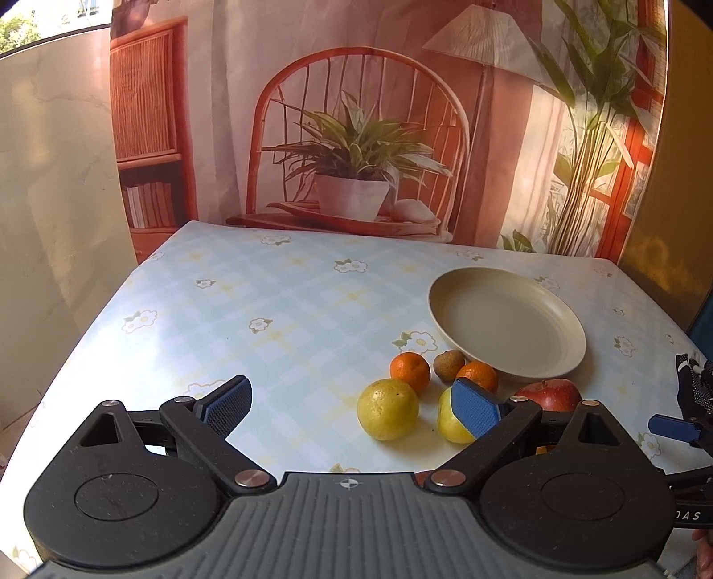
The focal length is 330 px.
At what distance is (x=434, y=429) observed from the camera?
249 millimetres

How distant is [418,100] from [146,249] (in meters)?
0.668

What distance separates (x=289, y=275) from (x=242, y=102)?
36.0 centimetres

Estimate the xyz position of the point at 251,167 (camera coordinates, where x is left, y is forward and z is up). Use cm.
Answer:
(19.0, 58.5, 25.9)

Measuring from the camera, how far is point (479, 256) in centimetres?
51.1

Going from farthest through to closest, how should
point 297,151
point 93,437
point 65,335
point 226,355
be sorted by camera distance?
point 65,335, point 297,151, point 226,355, point 93,437

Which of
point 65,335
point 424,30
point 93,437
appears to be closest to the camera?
point 93,437

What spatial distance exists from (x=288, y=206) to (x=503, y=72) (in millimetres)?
499

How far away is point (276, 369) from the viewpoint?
11.54 inches

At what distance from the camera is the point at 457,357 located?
0.929ft

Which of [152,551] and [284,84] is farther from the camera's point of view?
[284,84]

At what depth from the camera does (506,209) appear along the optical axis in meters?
0.626

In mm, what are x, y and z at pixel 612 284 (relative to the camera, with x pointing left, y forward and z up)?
(-491, 478, 33)

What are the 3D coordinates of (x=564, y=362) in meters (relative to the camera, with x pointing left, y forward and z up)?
(-0.231, 0.299, -0.064)

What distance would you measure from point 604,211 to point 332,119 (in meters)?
0.642

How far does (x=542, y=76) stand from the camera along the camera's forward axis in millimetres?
443

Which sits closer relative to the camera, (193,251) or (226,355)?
(226,355)

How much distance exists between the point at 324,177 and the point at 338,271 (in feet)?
0.817

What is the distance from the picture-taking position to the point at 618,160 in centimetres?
51.8

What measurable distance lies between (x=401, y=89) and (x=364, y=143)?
0.398 ft

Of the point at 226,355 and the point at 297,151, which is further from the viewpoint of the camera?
the point at 297,151

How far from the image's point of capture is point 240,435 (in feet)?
0.766

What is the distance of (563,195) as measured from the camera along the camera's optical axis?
0.590 meters
